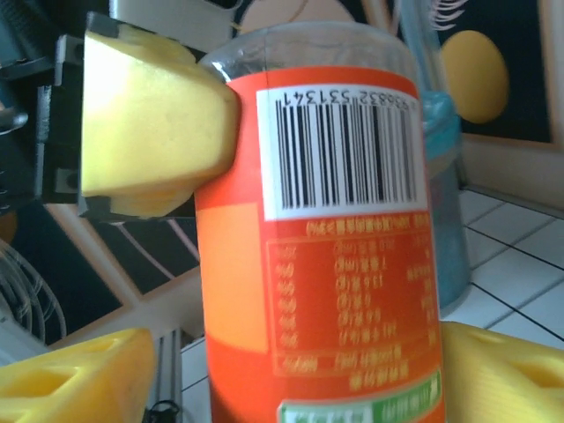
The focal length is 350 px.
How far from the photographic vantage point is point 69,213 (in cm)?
63.8

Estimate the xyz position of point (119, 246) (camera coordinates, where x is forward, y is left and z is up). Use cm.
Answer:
(68.1, 31.9, -6.1)

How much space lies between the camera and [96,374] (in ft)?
0.222

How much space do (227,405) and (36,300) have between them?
0.766 m

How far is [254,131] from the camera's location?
0.223 feet

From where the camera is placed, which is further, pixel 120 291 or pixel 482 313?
pixel 120 291

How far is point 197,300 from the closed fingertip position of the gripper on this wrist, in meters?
0.712

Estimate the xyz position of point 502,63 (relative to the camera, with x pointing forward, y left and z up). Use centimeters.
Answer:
(58.4, -37.4, 25.6)

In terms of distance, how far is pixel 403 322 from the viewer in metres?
0.070

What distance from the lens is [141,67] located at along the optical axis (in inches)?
3.02

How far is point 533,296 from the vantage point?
1.562 ft

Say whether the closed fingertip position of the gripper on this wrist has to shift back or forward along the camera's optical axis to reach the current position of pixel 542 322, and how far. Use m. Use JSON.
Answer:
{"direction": "forward", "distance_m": 0.346}

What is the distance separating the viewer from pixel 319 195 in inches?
2.58

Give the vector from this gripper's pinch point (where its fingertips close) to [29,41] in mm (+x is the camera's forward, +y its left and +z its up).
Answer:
(76, 125, 119)

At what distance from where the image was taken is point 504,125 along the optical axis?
2.108 feet

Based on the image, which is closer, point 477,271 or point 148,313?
point 477,271

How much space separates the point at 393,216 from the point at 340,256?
14mm

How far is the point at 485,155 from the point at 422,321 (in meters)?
0.773

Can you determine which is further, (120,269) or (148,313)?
(148,313)

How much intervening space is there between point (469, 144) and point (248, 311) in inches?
32.07

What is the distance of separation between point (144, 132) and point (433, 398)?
0.278 feet

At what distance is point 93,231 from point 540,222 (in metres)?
0.803

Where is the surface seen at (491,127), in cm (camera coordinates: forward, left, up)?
(67.4, -40.9, 17.2)

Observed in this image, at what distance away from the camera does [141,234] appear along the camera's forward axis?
0.686 meters

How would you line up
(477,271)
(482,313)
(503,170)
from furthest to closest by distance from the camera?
(503,170) > (477,271) > (482,313)

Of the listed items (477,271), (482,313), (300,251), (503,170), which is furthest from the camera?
(503,170)

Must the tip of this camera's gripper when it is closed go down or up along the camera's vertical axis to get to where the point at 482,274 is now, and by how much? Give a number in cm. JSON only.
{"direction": "down", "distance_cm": 5.9}
